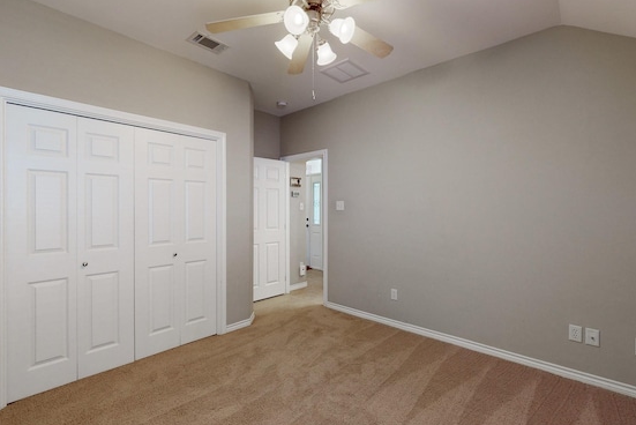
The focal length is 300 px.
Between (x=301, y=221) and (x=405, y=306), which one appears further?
(x=301, y=221)

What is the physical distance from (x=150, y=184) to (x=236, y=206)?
2.89 ft

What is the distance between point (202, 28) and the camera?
2468mm

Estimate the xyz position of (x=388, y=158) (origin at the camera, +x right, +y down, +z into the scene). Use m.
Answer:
(0.80, -0.60, 3.48)

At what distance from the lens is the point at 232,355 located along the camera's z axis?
2679 mm

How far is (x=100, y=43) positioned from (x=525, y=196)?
145 inches

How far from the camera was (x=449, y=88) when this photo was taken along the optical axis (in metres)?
3.03

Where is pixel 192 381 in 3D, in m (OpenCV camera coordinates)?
(-0.96, 1.30, 2.25)

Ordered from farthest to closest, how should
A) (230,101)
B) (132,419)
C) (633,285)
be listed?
(230,101)
(633,285)
(132,419)

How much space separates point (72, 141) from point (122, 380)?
187 centimetres

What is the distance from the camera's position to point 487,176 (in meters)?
2.79

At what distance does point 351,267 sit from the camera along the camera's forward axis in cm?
383

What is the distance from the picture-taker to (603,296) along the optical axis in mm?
2249

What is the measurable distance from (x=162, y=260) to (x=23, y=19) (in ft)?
6.54

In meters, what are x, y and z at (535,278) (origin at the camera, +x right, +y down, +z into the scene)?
(1.80, 0.55, 2.53)

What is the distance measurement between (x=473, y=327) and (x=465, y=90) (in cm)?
223

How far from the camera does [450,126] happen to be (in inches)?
119

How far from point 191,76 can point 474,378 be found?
3642mm

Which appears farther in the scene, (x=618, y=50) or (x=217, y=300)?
(x=217, y=300)

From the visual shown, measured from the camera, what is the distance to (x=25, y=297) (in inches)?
81.4

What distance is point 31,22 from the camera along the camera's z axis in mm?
2116

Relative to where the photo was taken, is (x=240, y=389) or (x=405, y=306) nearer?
(x=240, y=389)

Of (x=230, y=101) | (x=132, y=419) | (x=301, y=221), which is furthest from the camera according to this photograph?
(x=301, y=221)
